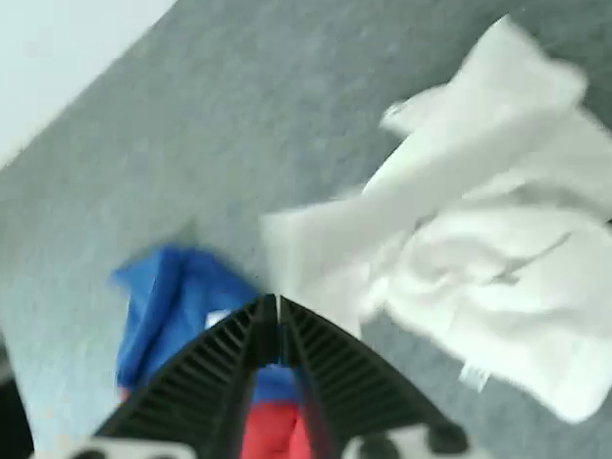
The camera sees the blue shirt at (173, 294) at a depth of 12.9 in.
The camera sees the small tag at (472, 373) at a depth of 10.9 in.
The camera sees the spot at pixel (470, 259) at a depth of 10.3 in.
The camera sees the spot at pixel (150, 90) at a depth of 15.5 in.
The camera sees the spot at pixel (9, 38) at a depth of 13.9 in.
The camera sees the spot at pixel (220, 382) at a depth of 3.7 in.
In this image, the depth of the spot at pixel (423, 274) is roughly 10.8 in.
